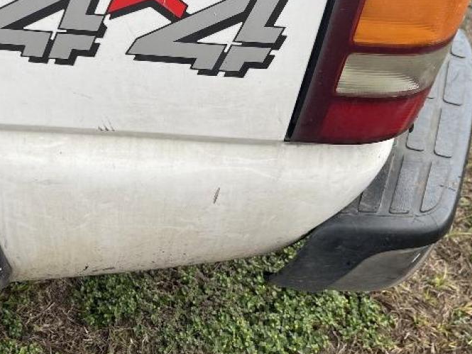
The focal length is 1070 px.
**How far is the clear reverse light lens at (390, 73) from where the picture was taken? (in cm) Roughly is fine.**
approximately 124 cm

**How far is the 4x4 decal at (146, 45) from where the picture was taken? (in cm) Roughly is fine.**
approximately 119 cm

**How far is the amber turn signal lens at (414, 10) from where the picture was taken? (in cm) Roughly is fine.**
approximately 118 cm

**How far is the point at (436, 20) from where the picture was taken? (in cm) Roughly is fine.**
approximately 120 cm

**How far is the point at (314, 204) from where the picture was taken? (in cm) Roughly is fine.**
approximately 135 cm

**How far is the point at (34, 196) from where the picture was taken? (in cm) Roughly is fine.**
approximately 132 cm

